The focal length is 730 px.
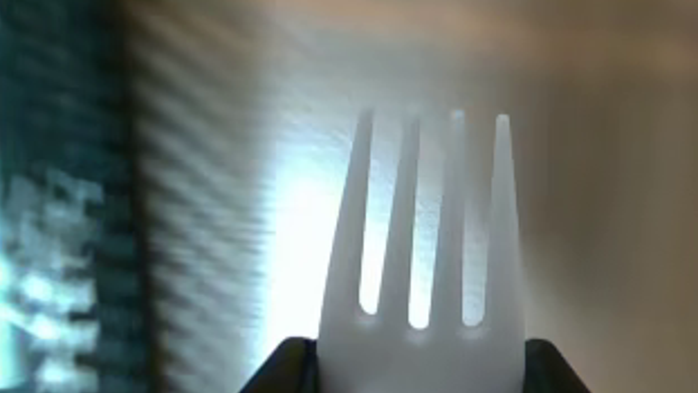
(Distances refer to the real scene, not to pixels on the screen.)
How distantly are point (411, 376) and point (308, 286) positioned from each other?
0.150 metres

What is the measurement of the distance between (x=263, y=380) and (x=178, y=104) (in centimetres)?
15.9

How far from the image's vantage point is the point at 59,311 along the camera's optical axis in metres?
0.249

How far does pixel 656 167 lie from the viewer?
0.699 ft

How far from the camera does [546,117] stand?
21.3 cm

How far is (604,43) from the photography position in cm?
20.3

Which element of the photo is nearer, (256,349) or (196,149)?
(196,149)

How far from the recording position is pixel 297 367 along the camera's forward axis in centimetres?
9.3

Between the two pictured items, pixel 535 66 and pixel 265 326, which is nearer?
pixel 535 66

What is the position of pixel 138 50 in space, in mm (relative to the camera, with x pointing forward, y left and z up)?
(226, 64, 45)

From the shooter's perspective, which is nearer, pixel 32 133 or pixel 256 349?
pixel 32 133

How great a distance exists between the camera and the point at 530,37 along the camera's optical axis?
206 millimetres

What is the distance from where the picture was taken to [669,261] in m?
0.223

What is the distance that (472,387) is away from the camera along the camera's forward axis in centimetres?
9.7

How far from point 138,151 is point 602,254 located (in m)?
0.151

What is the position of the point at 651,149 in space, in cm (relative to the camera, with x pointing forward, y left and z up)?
(21.1, -9.1, 1.4)

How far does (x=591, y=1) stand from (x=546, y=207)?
6.4 centimetres

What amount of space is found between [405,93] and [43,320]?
139mm

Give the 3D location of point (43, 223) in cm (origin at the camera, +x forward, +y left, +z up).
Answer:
(23.8, 9.5, -0.8)

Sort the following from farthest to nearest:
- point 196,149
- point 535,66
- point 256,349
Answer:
point 256,349 → point 196,149 → point 535,66

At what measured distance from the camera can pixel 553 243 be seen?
0.227 meters

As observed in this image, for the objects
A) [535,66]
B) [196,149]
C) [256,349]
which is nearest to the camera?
[535,66]

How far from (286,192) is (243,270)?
32 millimetres
